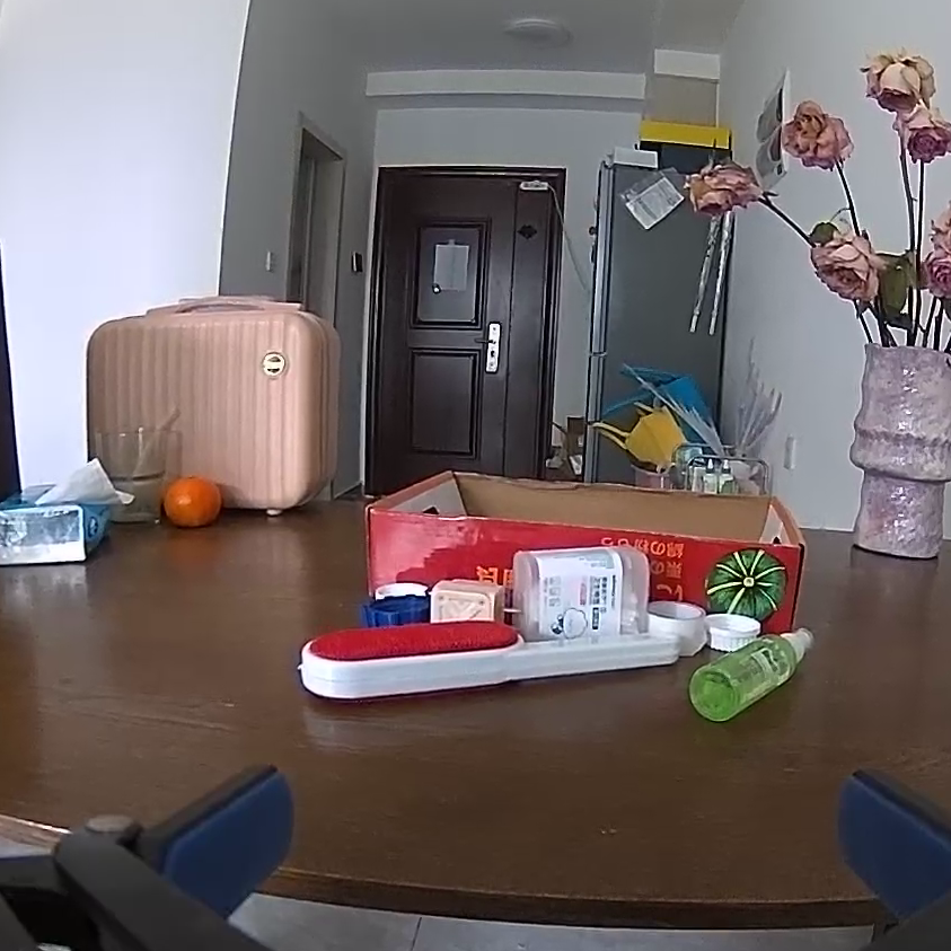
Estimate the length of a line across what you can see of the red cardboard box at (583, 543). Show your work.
Actual span ≈ 32.6 cm
Opposite edges: (367, 521), (801, 567)
Span in pixels = √((801 - 367)² + (567 - 521)²) = 436 px
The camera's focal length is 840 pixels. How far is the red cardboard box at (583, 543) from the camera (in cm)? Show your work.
Depth = focal length × actual span / span in pixels = 840 × 32.6 / 436 = 62.8 cm
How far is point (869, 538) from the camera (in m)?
0.94
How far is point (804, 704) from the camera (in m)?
0.48
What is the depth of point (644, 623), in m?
0.56
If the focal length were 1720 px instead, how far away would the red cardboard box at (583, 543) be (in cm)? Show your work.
Depth = focal length × actual span / span in pixels = 1720 × 32.6 / 436 = 128.6 cm
